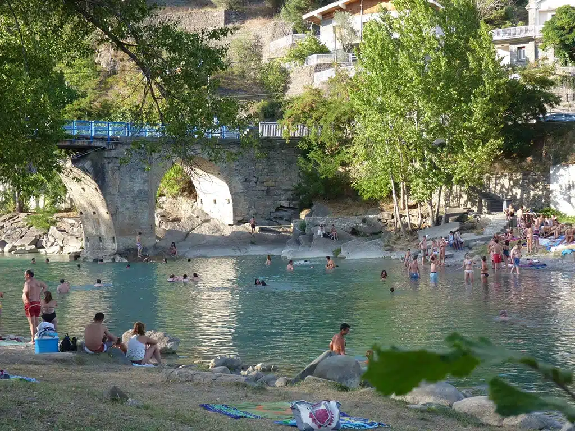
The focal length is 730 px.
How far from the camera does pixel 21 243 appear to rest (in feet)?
136

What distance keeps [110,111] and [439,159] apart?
21037 mm

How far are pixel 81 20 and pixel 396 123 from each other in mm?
22283

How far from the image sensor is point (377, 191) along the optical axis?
35.8 meters

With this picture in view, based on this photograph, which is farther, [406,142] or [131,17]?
[406,142]

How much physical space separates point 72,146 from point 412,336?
23.0 m

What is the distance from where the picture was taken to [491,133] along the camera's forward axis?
32.6 metres

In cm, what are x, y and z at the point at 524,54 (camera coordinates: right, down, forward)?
(1532, -1043, 4728)

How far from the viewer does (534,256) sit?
26.5m

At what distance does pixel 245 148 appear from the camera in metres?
12.2

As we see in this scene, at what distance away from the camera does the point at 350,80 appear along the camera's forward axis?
40.0 metres

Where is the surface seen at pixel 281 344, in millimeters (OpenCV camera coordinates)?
(-118, 2583, 14609)

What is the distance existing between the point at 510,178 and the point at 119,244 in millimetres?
19001

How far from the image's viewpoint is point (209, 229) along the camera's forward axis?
37.7 meters

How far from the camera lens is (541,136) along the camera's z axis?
3538 cm

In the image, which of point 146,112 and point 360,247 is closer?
point 146,112

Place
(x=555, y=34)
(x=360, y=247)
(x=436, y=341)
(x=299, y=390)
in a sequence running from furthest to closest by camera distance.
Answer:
1. (x=555, y=34)
2. (x=360, y=247)
3. (x=436, y=341)
4. (x=299, y=390)

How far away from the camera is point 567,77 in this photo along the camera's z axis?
130ft

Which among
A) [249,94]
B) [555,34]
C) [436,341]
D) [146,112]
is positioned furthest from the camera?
[249,94]

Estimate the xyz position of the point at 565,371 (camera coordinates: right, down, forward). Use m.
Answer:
(0.52, 0.29, 1.38)

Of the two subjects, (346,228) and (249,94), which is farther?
(249,94)

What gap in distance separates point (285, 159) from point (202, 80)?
96.4ft

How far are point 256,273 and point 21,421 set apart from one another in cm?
2119
